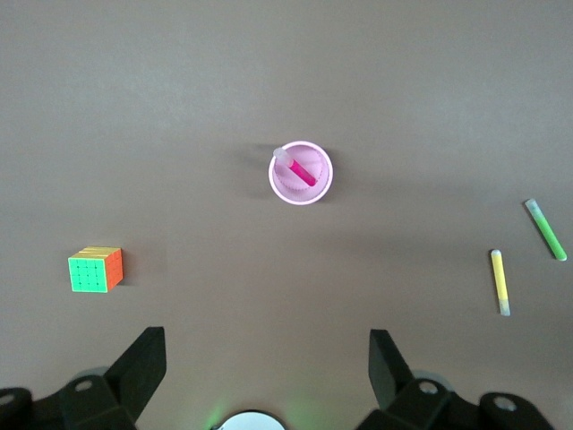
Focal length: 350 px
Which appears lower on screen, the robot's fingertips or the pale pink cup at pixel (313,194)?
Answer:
the robot's fingertips
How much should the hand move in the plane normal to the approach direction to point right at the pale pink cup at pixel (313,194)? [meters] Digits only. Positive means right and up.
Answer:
0.047, 0.066
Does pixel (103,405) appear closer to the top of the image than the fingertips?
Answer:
no
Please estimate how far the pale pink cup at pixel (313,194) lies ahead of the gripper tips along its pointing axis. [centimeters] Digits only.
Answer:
36.0
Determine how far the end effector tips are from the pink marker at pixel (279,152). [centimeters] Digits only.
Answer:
34.1
